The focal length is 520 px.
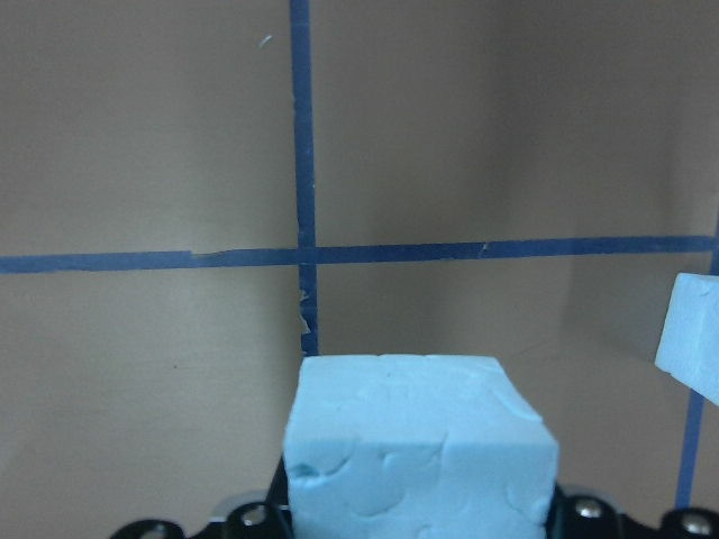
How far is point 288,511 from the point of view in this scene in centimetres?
11.0

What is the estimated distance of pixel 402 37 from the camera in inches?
10.47

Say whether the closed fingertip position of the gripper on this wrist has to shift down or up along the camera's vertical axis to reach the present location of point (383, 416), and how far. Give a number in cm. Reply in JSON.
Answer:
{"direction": "up", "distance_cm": 2.4}

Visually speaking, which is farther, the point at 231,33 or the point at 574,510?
the point at 231,33

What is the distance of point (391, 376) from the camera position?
5.63 inches

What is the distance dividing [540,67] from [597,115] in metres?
0.040

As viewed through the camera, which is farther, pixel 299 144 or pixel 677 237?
pixel 677 237

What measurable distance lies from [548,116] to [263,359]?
0.208m

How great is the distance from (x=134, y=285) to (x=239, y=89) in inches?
4.78

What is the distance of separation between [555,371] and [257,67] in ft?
0.785

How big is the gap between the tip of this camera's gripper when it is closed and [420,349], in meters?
0.146

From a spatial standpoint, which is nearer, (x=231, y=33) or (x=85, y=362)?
(x=231, y=33)

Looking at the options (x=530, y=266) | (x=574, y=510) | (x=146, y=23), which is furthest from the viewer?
(x=530, y=266)

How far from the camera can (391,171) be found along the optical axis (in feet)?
0.921

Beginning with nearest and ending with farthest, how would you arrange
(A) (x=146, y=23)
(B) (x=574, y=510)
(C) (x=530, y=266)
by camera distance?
(B) (x=574, y=510) → (A) (x=146, y=23) → (C) (x=530, y=266)

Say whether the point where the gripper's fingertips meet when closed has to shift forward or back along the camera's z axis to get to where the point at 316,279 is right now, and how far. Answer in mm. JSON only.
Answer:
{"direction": "forward", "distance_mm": 132}

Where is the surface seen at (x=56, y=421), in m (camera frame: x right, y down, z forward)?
(-0.179, 0.088, 0.304)

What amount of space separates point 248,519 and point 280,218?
0.195 m

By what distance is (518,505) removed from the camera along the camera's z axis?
11.0 cm

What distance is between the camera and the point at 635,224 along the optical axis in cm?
29.3

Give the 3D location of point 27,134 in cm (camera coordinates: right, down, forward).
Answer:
(-17.3, -7.1, 26.8)

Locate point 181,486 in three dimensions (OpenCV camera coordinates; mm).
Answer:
(-110, 131, 318)

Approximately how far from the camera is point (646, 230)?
29.4 centimetres

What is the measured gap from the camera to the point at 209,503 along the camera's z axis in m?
0.321

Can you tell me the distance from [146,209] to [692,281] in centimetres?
30.2

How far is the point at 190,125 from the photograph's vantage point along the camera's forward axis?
271 mm

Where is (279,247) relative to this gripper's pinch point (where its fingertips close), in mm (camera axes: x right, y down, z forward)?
(-58, -71, 127)
